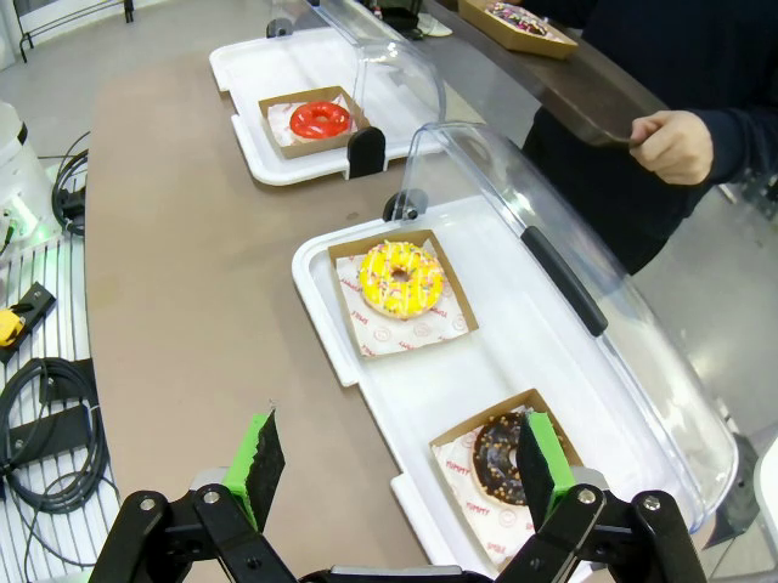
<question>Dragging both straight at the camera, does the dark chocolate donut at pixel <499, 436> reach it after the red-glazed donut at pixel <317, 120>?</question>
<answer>No.</answer>
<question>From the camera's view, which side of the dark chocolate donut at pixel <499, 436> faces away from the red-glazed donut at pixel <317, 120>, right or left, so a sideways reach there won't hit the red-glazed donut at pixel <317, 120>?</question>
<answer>Right.</answer>
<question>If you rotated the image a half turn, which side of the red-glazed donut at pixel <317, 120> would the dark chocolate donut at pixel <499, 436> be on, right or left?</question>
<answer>Left.</answer>
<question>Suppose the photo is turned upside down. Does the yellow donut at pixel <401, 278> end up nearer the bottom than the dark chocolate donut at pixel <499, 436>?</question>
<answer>Yes.</answer>
